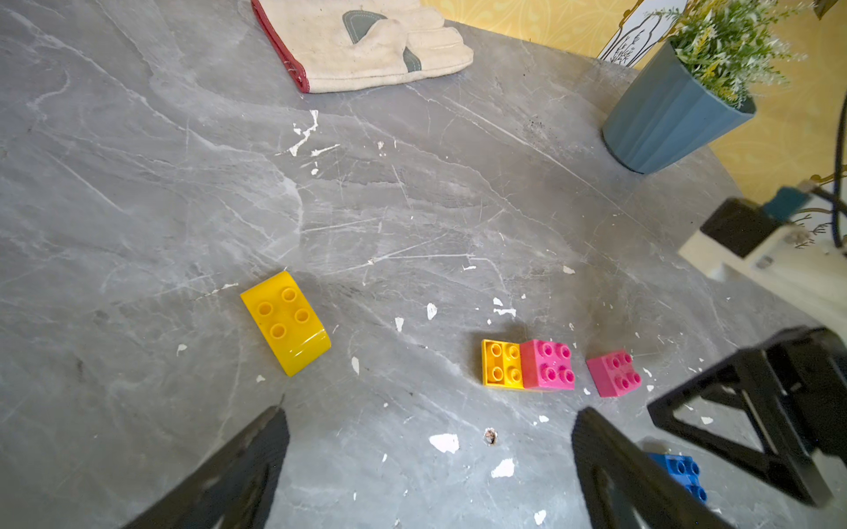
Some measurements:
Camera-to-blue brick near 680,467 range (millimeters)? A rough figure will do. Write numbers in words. Two hundred twenty-five millimetres
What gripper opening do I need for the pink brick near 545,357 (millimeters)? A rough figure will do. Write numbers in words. Thirty-seven millimetres
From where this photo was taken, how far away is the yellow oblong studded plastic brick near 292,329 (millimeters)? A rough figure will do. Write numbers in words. One hundred ninety-one millimetres
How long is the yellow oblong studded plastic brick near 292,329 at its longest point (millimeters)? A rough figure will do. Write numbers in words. Sixty millimetres
